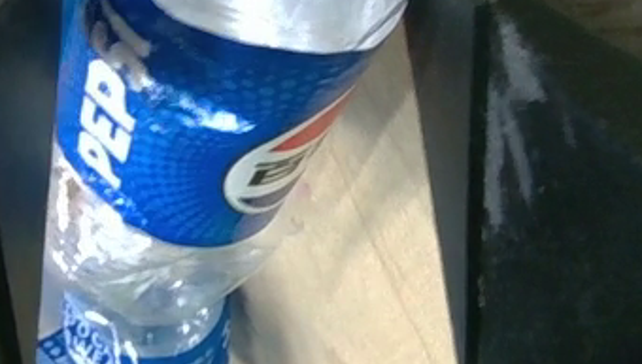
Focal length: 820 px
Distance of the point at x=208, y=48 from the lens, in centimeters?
roughly 10.8 cm
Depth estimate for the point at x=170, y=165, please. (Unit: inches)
roughly 4.9 in
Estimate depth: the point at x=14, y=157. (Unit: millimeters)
roughly 101 mm
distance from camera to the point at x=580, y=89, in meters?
roughly 0.075 m
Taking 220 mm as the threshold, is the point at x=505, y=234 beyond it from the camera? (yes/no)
no
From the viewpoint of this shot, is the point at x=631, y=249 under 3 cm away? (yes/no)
no
